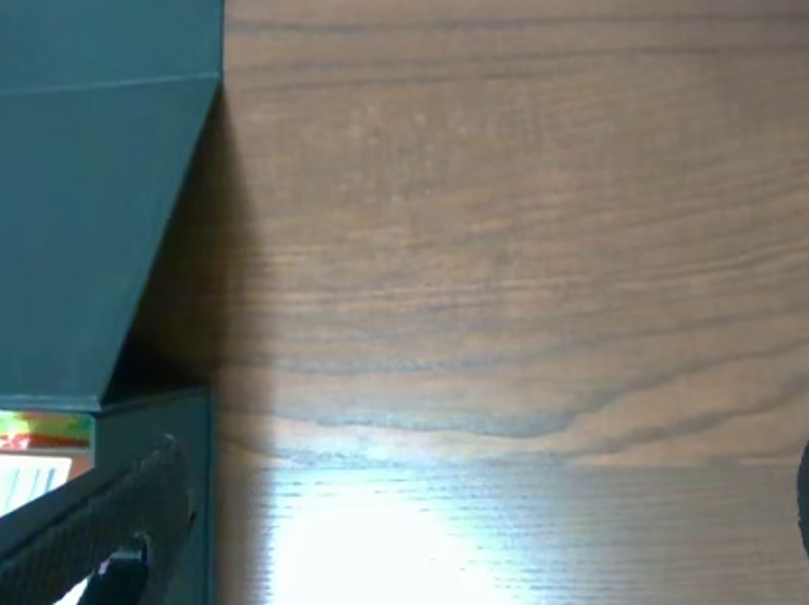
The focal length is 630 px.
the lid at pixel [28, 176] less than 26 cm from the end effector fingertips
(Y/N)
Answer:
N
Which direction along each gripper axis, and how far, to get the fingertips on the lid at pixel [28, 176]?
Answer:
left: 24.1 cm, down: 2.7 cm, forward: 24.0 cm
